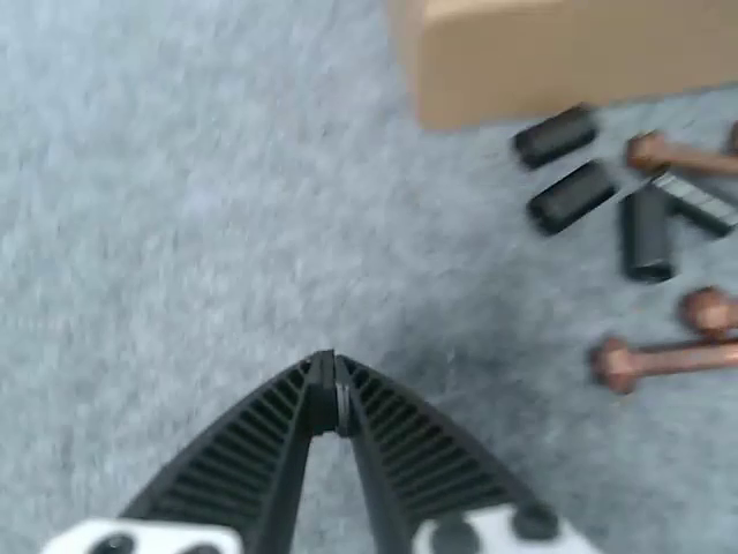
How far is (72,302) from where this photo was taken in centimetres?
21.7

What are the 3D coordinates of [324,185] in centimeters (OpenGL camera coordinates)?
(-2.0, 4.2, -23.7)

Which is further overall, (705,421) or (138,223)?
(138,223)

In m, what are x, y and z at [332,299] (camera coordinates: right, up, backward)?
(-0.014, -0.009, -0.212)

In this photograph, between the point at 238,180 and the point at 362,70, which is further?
the point at 362,70

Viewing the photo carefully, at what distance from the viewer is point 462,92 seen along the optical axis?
22.3cm

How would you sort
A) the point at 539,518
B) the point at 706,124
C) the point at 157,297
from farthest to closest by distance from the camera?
the point at 706,124 > the point at 157,297 > the point at 539,518

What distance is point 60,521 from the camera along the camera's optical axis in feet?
0.595

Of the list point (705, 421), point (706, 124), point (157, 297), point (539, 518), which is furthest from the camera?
point (706, 124)

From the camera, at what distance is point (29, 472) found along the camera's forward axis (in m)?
0.189

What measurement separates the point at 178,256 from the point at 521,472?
0.161 metres

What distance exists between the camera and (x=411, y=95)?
0.800 feet

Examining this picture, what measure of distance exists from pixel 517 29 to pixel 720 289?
0.121 meters

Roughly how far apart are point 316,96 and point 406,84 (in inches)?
1.77

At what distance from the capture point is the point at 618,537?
0.171m

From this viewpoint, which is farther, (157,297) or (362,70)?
(362,70)

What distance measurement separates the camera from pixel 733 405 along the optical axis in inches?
7.35

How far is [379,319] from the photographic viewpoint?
0.679 feet

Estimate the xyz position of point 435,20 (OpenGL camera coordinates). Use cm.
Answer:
(2.5, 9.3, -18.9)

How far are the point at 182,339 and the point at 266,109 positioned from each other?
0.400ft

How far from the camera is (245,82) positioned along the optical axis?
0.877 ft

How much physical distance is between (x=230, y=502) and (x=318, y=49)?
24.7 centimetres

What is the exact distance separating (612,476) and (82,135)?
0.897ft
